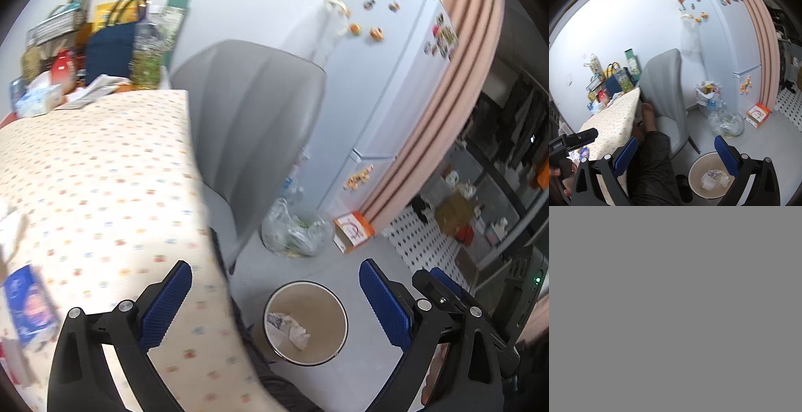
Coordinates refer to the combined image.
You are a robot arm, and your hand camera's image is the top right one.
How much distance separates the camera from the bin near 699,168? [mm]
The depth is 451mm.

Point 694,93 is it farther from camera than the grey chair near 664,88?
yep

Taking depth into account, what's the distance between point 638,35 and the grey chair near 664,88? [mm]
Straight line: 740mm.

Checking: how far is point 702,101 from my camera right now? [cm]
Depth: 103.5cm.

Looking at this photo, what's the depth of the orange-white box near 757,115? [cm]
Roughly 76.3cm.

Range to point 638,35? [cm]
The depth is 76.5cm.

